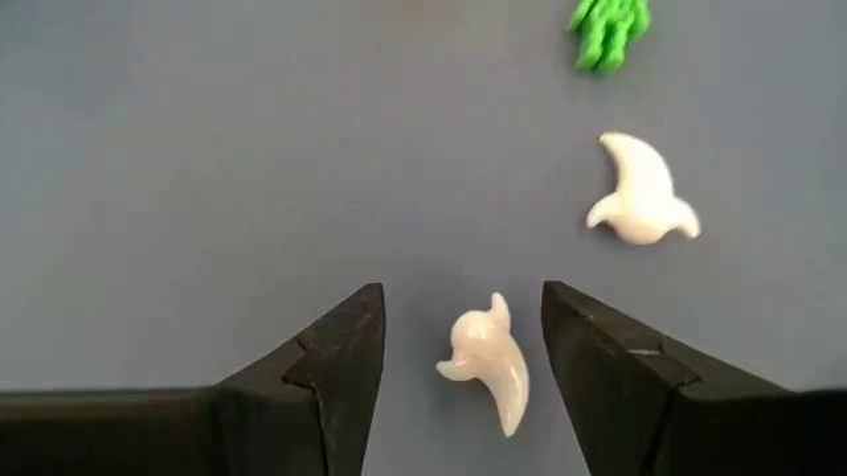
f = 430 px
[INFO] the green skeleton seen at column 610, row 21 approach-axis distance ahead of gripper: 0.032 m.
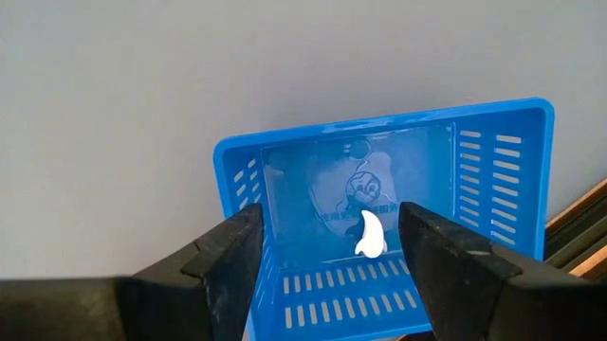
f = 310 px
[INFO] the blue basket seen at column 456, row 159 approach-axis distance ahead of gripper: 0.090 m.
